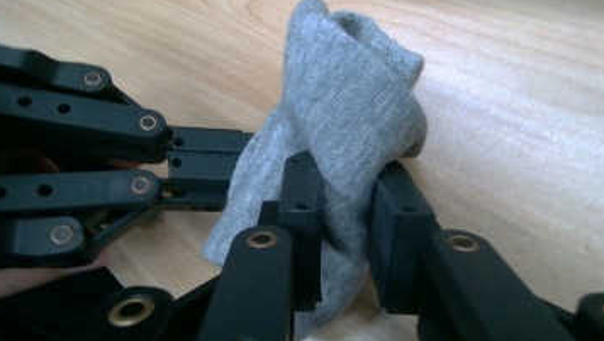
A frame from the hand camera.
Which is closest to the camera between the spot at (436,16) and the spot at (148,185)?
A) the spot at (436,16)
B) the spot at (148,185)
B)

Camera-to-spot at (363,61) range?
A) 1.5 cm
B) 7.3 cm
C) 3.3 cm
B)

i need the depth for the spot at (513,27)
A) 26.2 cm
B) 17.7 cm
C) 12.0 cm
C)

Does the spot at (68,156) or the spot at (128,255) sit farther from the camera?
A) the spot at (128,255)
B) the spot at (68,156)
A)

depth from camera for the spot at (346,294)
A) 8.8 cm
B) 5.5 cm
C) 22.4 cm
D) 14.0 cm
A)

